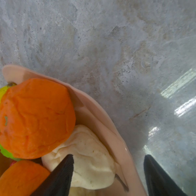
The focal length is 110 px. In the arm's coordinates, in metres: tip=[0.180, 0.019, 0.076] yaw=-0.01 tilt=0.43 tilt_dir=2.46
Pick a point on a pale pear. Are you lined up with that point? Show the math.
Pale pear: at (92, 163)
Where the gripper would land: (123, 126)
Gap right in the picture: about -0.021 m
Gap up in the picture: about -0.016 m
Picture right, in the arm's axes = (cos(yaw), sin(yaw)) = (cos(-0.01), sin(-0.01)) = (1.000, -0.010)
Picture up, in the arm's axes = (-sin(yaw), cos(yaw)) = (0.010, 1.000)
Move = gap right * picture right + gap up * picture up = -0.021 * (1.000, -0.010) + (-0.016) * (0.010, 1.000) = (-0.021, -0.016) m
Goal = tip + move = (0.180, 0.019) + (-0.021, -0.016) = (0.159, 0.003) m
Length of the move = sqrt((-0.021)^2 + (-0.016)^2) = 0.026 m
Lined up (within 0.02 m)? 0.026 >= 0.02, so no
